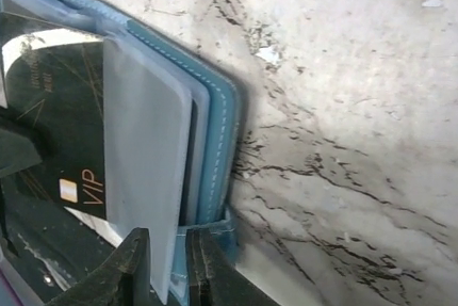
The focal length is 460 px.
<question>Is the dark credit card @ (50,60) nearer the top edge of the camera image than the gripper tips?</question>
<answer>Yes.</answer>
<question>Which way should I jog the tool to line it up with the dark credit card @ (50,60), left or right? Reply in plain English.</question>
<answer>In this image, the dark credit card @ (50,60) sits on the gripper's left.</answer>
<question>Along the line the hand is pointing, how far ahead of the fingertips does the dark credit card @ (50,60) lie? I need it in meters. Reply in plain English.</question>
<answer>The axial distance from the jaws to the dark credit card @ (50,60) is 0.075 metres.</answer>
